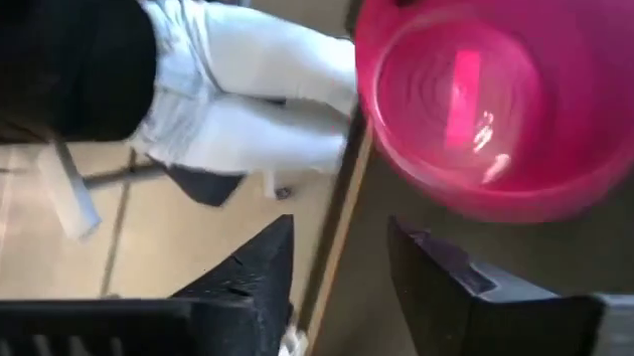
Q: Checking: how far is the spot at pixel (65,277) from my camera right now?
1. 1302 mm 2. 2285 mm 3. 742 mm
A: 2
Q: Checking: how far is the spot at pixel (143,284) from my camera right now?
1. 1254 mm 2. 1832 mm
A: 2
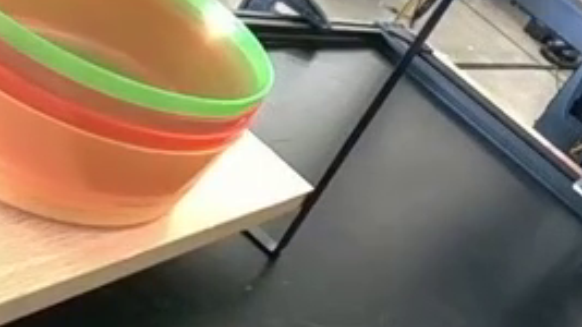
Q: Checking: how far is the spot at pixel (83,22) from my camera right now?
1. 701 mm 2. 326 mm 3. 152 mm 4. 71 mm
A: 2
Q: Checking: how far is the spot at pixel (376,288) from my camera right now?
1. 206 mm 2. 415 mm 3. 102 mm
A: 2
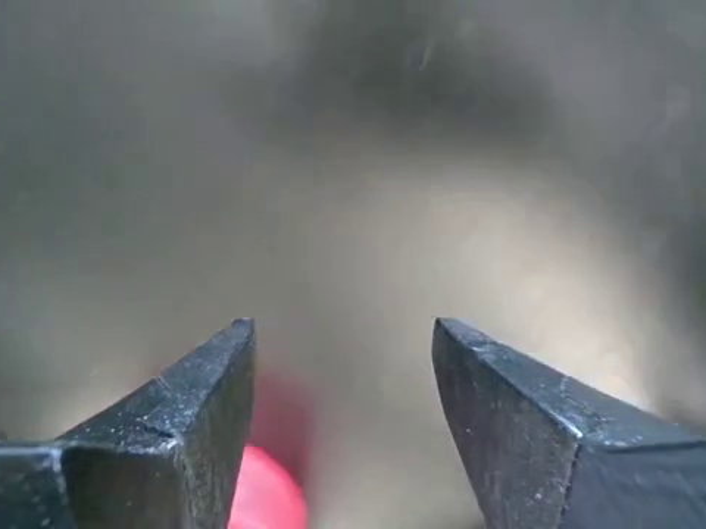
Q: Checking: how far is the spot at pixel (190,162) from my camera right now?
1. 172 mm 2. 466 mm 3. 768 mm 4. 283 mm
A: 1
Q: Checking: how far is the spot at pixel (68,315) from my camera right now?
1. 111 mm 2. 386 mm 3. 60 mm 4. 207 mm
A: 4
